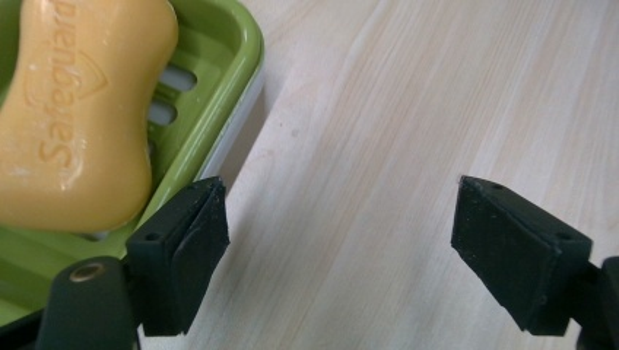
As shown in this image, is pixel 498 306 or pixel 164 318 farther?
pixel 498 306

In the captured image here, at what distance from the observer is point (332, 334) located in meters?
0.131

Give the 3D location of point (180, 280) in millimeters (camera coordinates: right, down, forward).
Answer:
(-27, 22, 66)

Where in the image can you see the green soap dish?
(219, 94)

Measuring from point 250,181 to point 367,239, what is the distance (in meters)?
0.058

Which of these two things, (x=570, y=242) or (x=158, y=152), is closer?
(x=570, y=242)

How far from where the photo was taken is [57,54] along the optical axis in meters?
0.097

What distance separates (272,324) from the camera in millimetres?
129

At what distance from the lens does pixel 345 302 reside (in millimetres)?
134

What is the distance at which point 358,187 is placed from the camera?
146mm

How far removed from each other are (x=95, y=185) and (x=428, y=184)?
0.438 feet

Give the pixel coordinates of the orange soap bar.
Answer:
(81, 110)

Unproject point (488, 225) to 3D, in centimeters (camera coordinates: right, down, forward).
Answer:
(4.7, 1.3, 8.1)

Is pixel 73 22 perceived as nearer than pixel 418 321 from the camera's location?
Yes

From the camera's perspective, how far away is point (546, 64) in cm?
17.4

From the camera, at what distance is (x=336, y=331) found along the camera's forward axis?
132 mm

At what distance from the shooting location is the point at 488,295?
5.62 inches

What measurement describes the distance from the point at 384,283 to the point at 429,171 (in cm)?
5.7

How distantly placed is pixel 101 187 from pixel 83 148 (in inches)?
0.50
